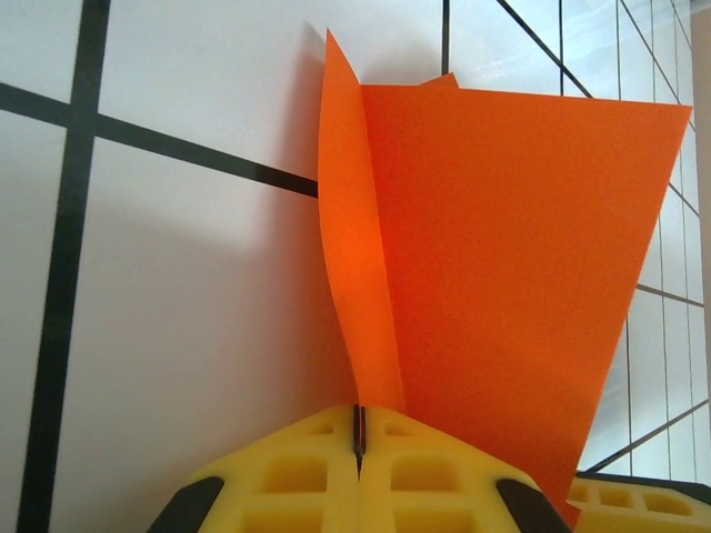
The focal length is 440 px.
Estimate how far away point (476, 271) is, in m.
0.105
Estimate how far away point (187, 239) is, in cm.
8.1
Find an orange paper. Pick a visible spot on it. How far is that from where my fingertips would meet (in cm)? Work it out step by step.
Where the fingertips would meet: pixel (360, 429), depth: about 9.4 cm
Orange paper: pixel (490, 217), depth: about 10.1 cm
Ahead = object depth - fingertip depth = 10.1 - 9.4 = 0.7 cm
Right of the fingertips: about 3.0 cm
Down from the fingertips: about -4.6 cm
Distance = sqrt(ahead^2 + right^2 + down^2) = sqrt(0.7^2 + 3.0^2 + (-4.6)^2) = 5.5 cm
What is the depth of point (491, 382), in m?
0.109
